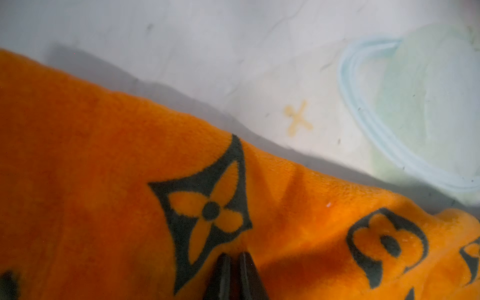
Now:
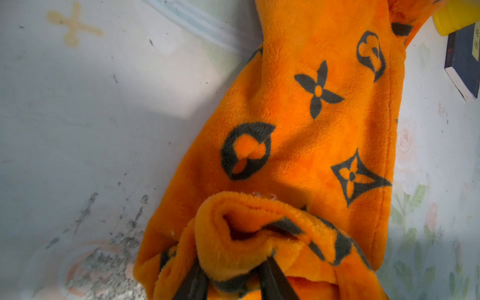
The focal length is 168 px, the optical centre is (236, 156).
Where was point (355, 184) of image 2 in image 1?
out of view
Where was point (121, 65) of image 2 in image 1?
[314, 157]
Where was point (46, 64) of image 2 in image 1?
[270, 147]
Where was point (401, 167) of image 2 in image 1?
out of view
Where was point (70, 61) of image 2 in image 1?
[285, 147]
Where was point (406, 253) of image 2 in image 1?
out of view
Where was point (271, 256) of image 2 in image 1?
moved
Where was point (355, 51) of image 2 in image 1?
out of view
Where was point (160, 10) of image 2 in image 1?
[353, 115]
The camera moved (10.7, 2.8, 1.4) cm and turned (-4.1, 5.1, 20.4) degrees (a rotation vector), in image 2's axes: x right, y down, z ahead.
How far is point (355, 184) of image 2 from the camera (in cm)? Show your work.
Match in image 1: out of view, so can't triangulate
Estimated depth ~ 16.4 cm
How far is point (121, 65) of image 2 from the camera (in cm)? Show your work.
Match in image 1: (314, 157)
Lens distortion: small, but non-square pixels can throw off triangulation
Estimated depth ~ 10.2 cm
